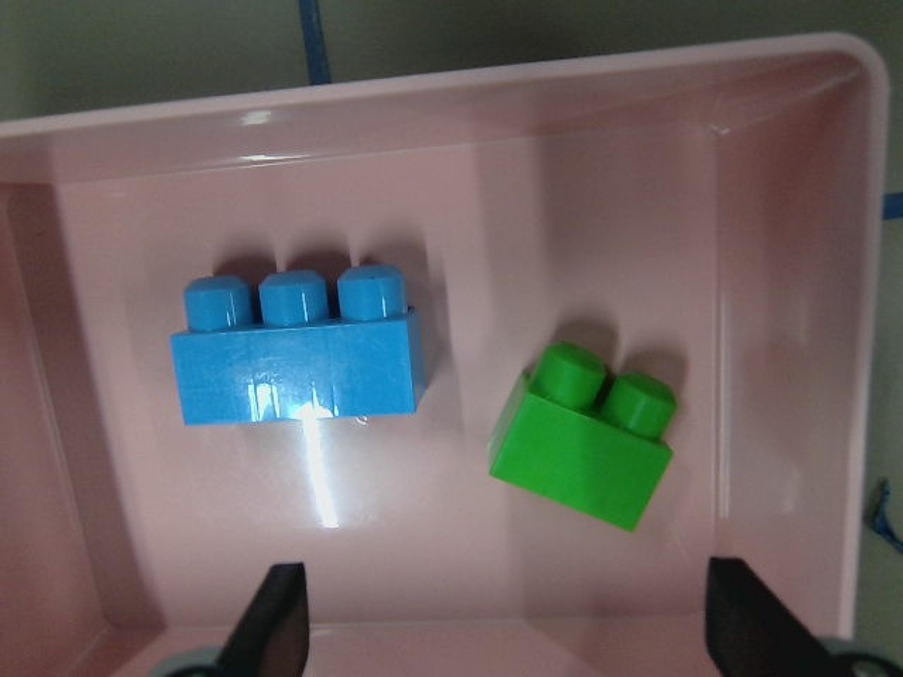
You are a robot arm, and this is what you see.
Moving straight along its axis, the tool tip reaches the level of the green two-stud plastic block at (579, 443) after 9 cm.
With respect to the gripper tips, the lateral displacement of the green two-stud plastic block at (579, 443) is 4 cm right.
